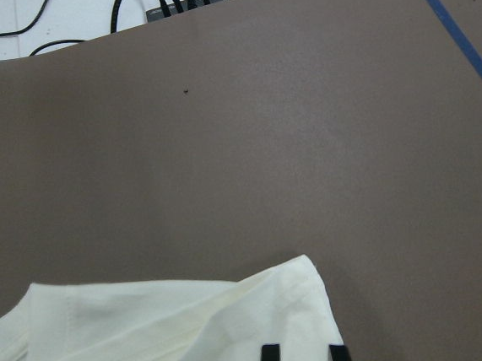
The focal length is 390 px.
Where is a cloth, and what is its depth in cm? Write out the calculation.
Location: (167, 320)
Opposite edges: (13, 308), (330, 308)
Apparent size = 330 - 13 = 317 px
Real size ≈ 18.8 cm
Depth = focal length · real size / apparent size = 390 · 18.8 / 317 = 23.1 cm
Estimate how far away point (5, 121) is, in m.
0.29
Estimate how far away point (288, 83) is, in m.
0.29
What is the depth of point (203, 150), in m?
0.27
